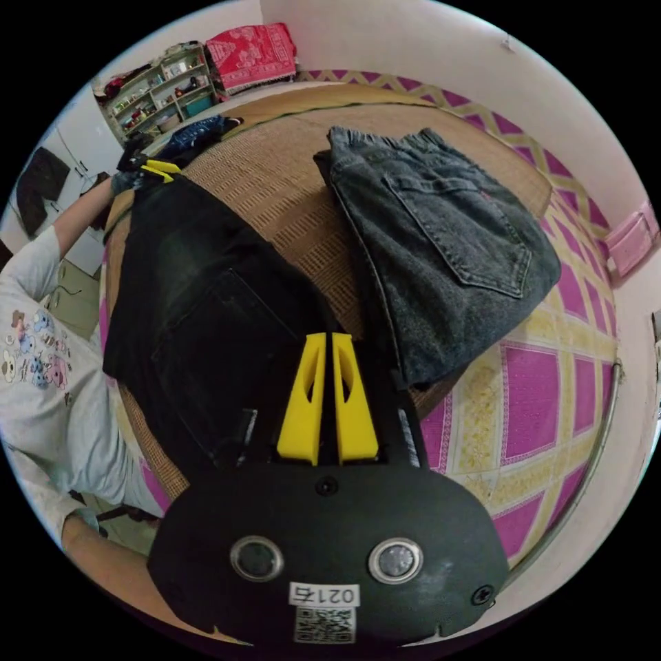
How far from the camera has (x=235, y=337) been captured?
0.232 meters

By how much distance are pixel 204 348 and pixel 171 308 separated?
0.109 m

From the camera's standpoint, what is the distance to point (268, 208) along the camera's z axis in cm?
31.4

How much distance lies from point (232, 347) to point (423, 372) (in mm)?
219

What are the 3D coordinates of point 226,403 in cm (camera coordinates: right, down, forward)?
(-13.1, 8.3, 21.1)

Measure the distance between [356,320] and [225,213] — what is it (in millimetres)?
323

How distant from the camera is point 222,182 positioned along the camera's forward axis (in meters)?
0.350

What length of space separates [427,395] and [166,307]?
40.6cm

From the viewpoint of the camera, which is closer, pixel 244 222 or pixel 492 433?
pixel 492 433

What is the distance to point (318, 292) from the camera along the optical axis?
9.63 inches

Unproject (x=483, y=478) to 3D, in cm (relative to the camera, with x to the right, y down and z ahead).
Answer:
(22.3, 21.2, 19.0)

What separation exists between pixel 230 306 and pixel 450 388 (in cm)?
31.3

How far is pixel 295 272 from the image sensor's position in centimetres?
25.4

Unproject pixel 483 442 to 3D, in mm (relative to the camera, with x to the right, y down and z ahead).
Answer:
(215, 152, 205)

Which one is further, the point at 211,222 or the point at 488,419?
the point at 211,222

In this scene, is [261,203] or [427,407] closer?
[427,407]

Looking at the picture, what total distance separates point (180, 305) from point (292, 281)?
0.608ft

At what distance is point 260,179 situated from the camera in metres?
0.345

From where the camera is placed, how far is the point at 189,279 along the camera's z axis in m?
0.260

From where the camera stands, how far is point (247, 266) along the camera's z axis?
0.260 m

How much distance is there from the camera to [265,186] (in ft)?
1.102
